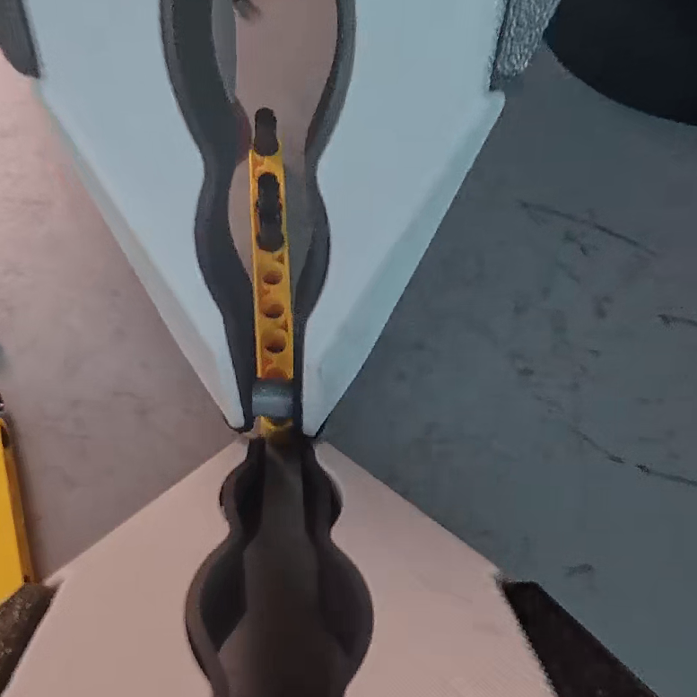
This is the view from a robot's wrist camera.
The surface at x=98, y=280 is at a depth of 6.6 inches.
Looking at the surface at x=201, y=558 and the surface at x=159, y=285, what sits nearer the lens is the surface at x=201, y=558.
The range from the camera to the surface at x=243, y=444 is 5.3 inches.
